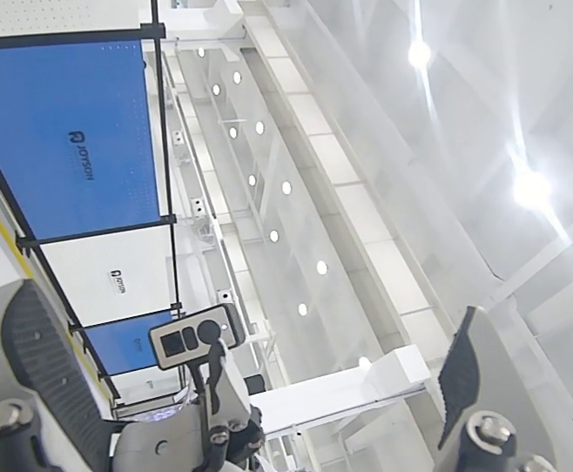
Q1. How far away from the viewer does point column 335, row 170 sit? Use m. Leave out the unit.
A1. 9.887

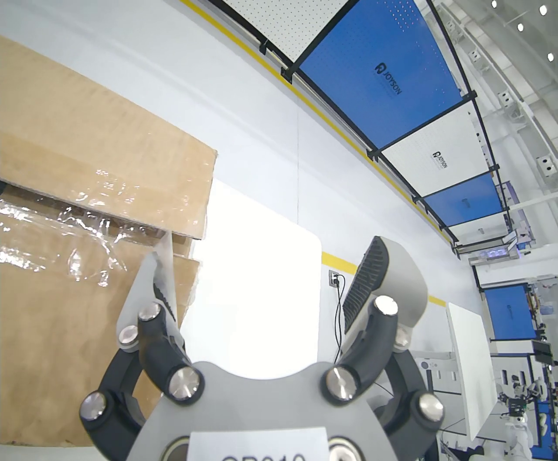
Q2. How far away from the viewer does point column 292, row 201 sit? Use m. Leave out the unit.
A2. 1.464

